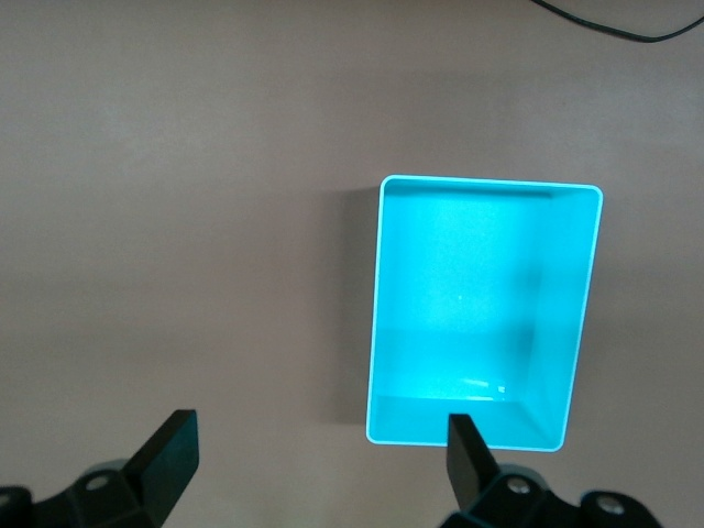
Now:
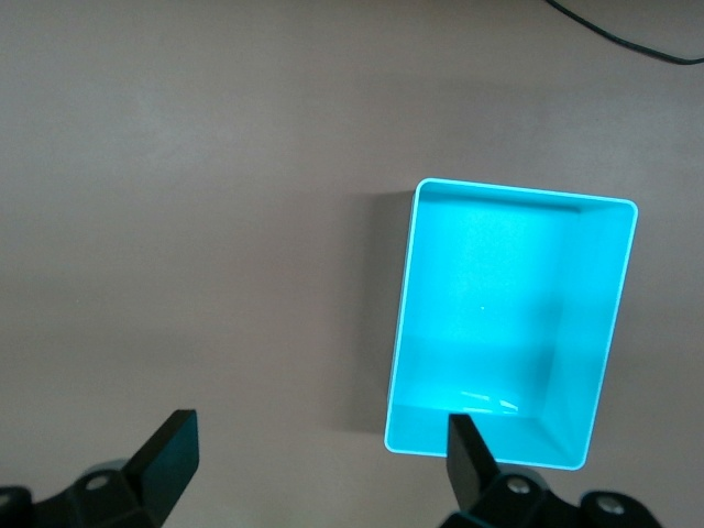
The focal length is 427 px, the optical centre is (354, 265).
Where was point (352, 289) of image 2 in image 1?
[329, 286]
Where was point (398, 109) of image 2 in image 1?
[363, 104]
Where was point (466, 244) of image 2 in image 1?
[439, 235]
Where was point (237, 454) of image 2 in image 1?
[228, 451]
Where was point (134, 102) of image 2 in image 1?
[101, 113]
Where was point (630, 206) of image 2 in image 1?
[595, 191]
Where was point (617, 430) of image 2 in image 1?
[599, 410]
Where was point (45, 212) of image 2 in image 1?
[23, 227]
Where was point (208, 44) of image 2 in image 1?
[169, 50]
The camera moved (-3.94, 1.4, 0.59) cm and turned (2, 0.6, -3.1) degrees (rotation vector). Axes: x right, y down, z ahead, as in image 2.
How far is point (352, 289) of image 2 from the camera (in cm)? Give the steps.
Match in image 1: (329, 286)
Lens distortion: small
Without the rotation = (329, 286) rotated by (-2, -0.6, 3.1) degrees = (323, 299)
Disparity in x = 323 - 352 = -29 px
Pixels from centre = 323 - 354 = -31 px
Depth = (focal length * move right - pixels from centre * move ahead) / disparity = (427 * (-3.94) - (-31) * 0.59) / (-29) = (-1682.38 - (-18.29)) / (-29) = -1664.09 / (-29) = 57.4 cm
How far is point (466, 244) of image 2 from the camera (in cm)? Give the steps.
Match in image 1: (439, 235)
Lens distortion: small
Without the rotation = (439, 235) rotated by (-2, -0.6, 3.1) degrees = (435, 254)
Disparity in x = 435 - 466 = -31 px
Pixels from centre = 435 - 354 = 81 px
Depth = (focal length * move right - pixels from centre * move ahead) / disparity = (427 * (-3.94) - 81 * 0.59) / (-31) = (-1682.38 - 47.79) / (-31) = -1730.17 / (-31) = 55.8 cm
